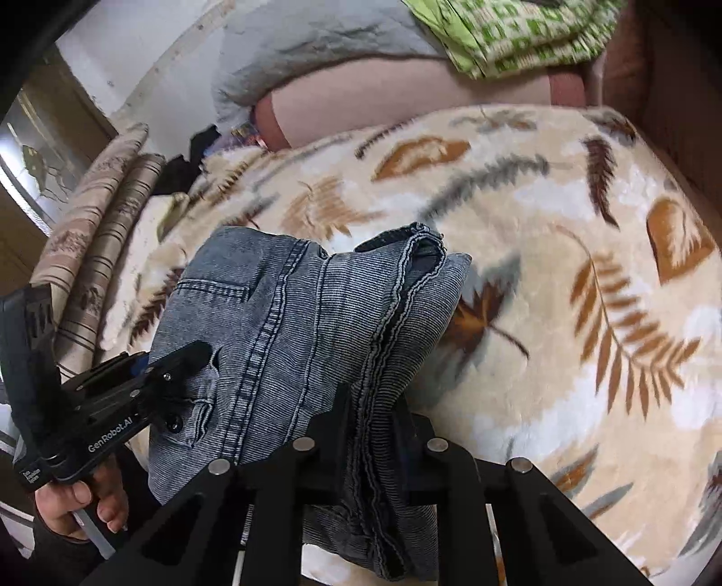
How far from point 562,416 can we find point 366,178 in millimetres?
366

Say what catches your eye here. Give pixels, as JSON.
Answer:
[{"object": "pants", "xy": [293, 325]}]

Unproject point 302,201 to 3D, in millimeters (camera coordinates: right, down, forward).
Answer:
(-94, -172, 382)

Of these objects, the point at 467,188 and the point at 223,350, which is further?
the point at 467,188

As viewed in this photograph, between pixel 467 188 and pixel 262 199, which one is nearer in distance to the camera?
pixel 467 188

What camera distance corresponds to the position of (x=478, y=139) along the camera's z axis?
33.1 cm

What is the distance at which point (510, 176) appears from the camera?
25.7 centimetres

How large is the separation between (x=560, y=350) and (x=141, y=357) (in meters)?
0.30

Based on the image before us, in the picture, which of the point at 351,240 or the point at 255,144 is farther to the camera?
the point at 255,144

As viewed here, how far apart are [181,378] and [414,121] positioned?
0.55 meters

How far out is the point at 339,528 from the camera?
0.315 feet

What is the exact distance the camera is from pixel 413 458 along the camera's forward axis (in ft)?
0.24

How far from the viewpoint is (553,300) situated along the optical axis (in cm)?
17.2

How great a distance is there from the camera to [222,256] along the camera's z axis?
182 mm

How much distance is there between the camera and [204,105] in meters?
0.69

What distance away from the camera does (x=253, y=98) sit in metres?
0.50

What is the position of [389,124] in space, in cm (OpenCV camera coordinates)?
(4.8, -39.6, 47.2)

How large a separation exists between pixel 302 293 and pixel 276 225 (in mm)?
256
